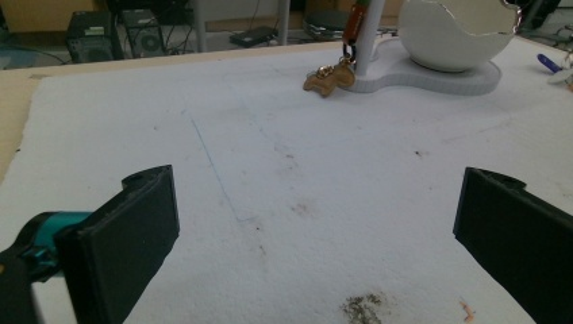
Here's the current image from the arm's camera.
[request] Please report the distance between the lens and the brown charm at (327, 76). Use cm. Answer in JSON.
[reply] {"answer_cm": 32.8}
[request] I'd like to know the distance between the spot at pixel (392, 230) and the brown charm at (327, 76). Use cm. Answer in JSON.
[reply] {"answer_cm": 19.7}
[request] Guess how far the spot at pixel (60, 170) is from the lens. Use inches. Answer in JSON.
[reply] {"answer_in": 8.3}
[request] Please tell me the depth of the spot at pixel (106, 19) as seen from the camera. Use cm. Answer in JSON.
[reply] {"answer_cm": 137.0}
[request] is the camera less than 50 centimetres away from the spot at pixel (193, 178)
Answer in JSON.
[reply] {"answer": true}
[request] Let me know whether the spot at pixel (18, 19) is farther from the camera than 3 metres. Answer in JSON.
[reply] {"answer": false}
